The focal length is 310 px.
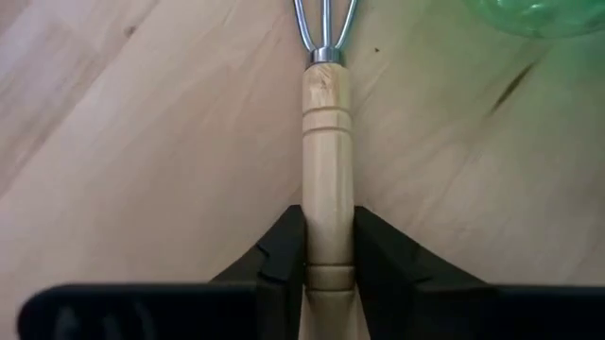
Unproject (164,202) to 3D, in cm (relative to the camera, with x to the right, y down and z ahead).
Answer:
(-5.0, 1.2, 11.2)

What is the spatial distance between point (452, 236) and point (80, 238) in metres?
0.133

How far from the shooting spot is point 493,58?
0.110m

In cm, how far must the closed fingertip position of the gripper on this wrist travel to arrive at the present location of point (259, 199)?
2.7

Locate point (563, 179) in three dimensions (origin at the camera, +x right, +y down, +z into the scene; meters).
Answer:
(0.089, 0.004, 0.103)

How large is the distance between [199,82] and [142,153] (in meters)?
0.034

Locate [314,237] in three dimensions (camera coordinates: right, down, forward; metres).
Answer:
(0.004, 0.021, 0.094)

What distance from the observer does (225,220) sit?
4.32 inches

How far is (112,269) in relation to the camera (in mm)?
110

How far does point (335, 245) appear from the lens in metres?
0.093

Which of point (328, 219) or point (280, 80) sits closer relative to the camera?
point (328, 219)

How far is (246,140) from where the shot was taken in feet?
0.370

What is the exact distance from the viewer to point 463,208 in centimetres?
10.5

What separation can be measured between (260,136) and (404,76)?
0.186 feet

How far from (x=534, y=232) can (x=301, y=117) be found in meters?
0.089

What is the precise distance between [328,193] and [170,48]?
0.085 meters

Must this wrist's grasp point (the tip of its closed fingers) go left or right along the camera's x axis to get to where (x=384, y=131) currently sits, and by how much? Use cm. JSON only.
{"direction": "right", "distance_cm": 1.9}

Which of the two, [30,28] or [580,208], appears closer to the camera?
[580,208]

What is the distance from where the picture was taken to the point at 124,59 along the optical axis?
12.1cm

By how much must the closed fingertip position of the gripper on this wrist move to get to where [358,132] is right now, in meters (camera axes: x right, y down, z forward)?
(0.010, -0.032, 0.001)

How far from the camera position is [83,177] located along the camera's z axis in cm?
11.5

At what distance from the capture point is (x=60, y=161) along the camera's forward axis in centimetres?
11.7

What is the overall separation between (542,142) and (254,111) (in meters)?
0.102

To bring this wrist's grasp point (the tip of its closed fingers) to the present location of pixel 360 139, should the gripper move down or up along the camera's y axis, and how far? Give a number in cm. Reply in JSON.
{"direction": "up", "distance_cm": 2.9}
